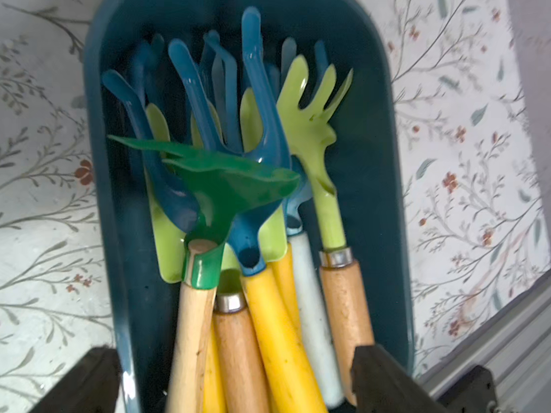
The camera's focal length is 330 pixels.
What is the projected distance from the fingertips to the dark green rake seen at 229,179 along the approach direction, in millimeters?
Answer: about 68 mm
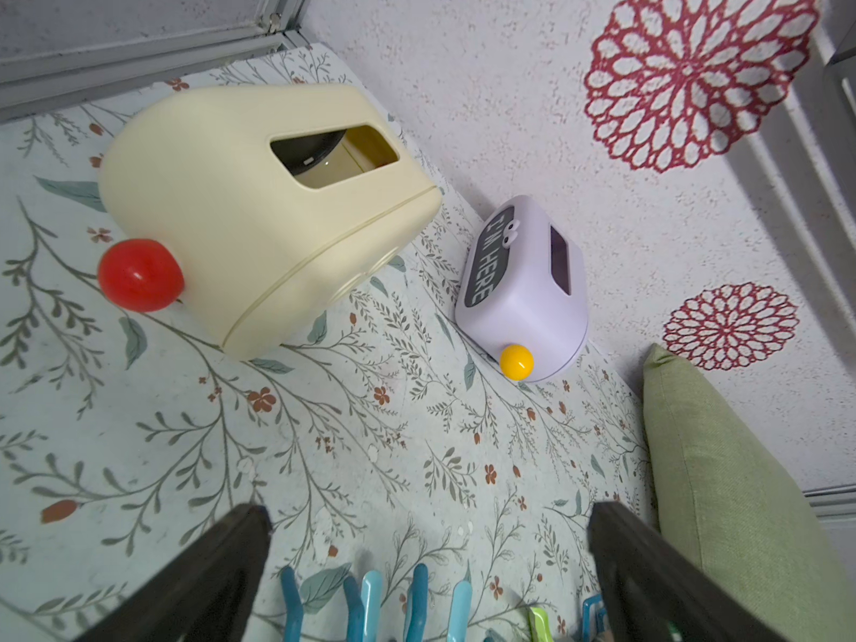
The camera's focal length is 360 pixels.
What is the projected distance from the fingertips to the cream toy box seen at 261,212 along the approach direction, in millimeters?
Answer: about 97 mm
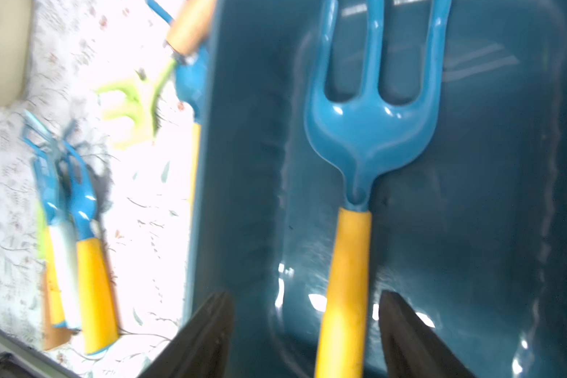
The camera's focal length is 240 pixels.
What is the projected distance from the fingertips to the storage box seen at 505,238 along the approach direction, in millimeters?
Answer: about 26 mm
